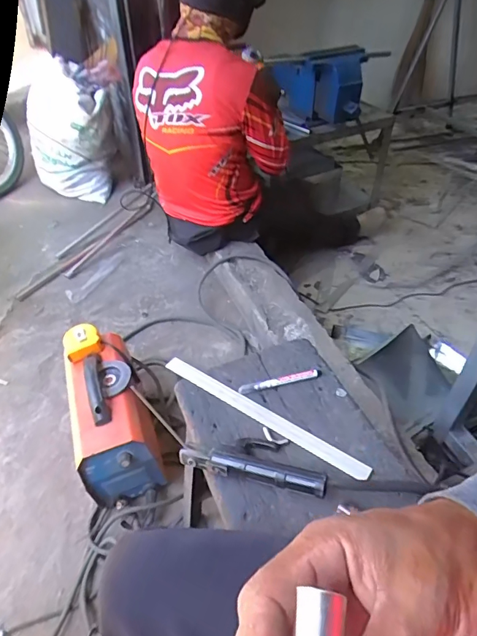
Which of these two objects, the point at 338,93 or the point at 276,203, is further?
the point at 276,203

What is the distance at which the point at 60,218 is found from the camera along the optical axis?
1.736m

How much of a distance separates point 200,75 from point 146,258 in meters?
0.700

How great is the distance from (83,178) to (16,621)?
1484 millimetres

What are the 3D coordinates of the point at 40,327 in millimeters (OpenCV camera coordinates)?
(-622, 30, 1385)

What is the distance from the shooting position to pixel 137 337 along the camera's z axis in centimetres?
133.7

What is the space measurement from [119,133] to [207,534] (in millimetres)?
1898

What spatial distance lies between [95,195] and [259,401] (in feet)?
4.680

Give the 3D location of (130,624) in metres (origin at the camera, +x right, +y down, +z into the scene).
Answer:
(-0.100, 0.284, 0.409)

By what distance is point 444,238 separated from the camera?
214.9cm

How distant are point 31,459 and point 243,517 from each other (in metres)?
0.717

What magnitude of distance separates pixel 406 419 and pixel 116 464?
0.888 m

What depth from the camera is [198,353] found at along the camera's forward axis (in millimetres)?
1309

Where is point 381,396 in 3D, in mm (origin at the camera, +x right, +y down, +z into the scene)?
(341, 187, 1056)

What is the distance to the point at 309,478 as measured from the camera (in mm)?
550

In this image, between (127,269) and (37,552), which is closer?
(37,552)

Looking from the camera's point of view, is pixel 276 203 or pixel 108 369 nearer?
pixel 108 369

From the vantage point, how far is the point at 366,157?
246.9 centimetres

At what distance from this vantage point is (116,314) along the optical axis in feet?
4.603

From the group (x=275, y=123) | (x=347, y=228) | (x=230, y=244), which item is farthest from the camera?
(x=347, y=228)

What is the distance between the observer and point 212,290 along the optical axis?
152.6cm

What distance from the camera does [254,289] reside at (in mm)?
1300

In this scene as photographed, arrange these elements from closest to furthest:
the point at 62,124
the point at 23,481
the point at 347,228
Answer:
the point at 23,481 < the point at 62,124 < the point at 347,228
